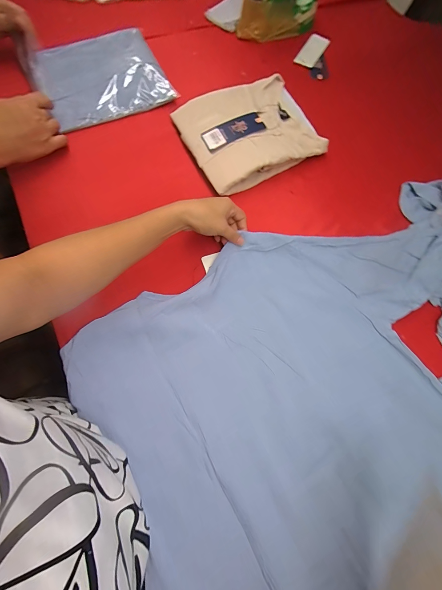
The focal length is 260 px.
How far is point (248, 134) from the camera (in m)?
0.500
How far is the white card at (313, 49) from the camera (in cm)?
64.1
